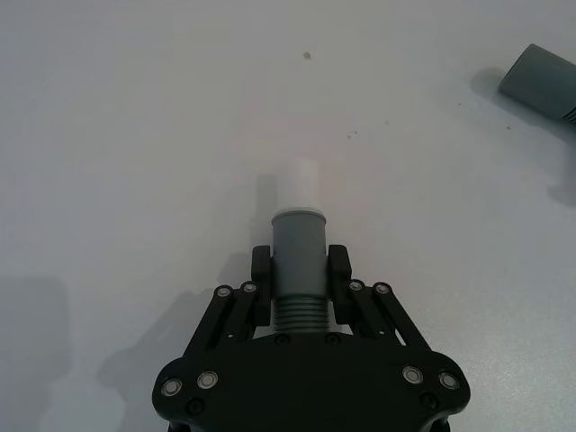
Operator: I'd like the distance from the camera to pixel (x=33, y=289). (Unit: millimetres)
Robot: 167
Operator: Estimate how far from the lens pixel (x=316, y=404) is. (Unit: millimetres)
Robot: 97
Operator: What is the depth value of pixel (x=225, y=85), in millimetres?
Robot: 234
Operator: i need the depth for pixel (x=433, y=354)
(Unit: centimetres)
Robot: 11.4
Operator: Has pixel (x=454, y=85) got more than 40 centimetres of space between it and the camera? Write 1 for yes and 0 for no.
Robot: 0
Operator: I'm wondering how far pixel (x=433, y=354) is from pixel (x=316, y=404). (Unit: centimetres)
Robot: 4.3
